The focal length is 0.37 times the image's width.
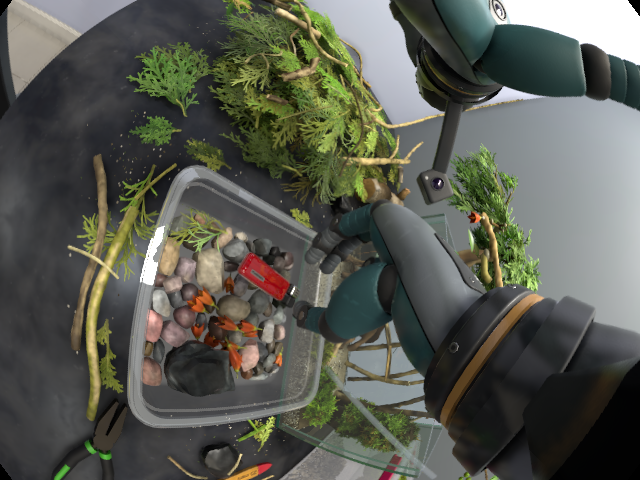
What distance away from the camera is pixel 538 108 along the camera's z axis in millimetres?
465

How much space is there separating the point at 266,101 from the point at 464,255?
0.969 feet

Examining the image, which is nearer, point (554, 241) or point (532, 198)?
point (554, 241)

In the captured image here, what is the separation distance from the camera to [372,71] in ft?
2.02

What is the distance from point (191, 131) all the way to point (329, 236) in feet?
0.57

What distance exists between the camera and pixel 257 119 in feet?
0.75

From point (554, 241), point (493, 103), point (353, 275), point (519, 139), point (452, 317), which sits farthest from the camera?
point (493, 103)

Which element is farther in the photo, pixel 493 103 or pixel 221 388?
pixel 493 103

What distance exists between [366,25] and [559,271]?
82.2 cm

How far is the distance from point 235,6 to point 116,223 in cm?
38.5

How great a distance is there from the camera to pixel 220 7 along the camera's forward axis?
21.0 centimetres

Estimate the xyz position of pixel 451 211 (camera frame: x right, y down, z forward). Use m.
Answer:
(0.369, -0.080, 0.587)

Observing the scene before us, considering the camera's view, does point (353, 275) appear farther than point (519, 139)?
No

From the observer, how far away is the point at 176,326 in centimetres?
15.6

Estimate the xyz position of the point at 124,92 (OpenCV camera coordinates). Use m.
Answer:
(-0.181, -0.136, 0.133)

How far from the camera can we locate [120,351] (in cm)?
12.3

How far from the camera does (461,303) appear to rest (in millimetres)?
69

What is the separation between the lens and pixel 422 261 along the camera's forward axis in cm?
8.6

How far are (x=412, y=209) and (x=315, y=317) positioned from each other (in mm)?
616

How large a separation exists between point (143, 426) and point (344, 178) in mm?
386

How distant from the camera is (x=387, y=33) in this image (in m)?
0.48

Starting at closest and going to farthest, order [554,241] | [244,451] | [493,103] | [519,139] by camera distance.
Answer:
[244,451]
[554,241]
[519,139]
[493,103]

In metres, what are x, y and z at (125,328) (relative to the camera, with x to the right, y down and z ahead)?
(-0.154, 0.070, 0.132)
